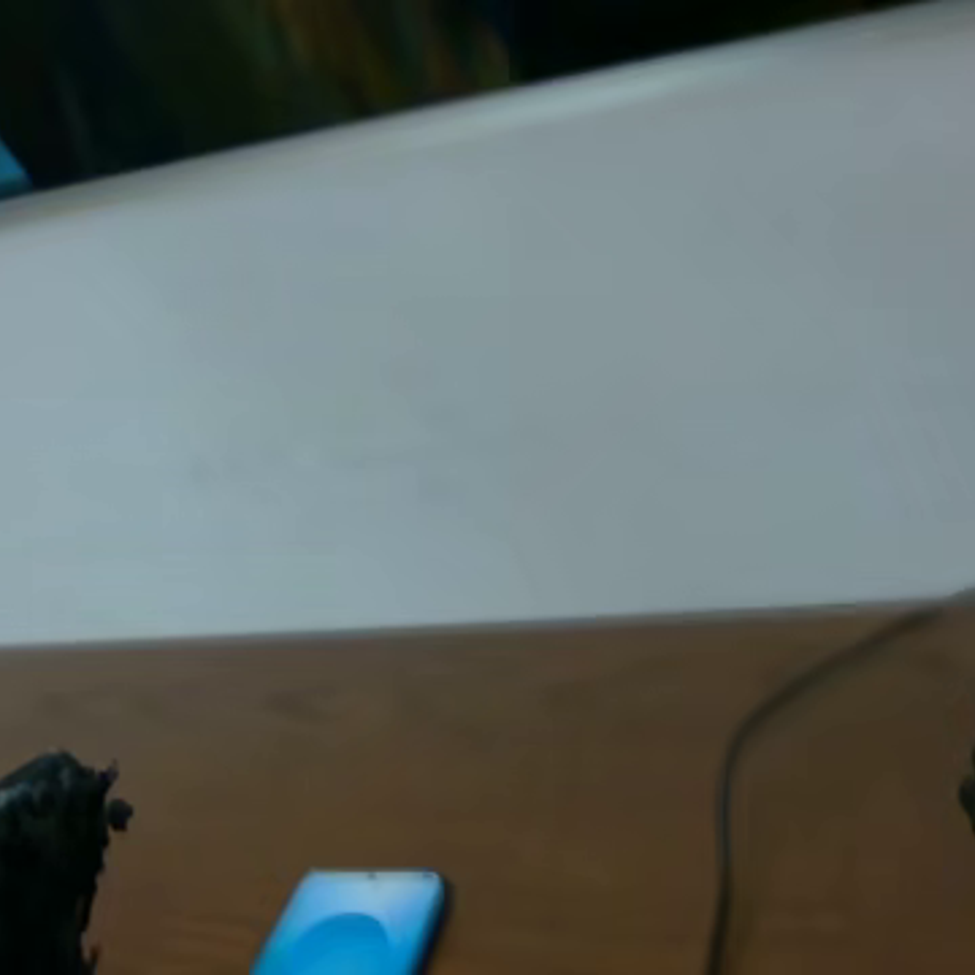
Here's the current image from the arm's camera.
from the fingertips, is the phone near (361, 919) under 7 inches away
No.
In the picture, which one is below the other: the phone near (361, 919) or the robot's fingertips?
The phone near (361, 919).
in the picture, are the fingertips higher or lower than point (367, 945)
Higher.
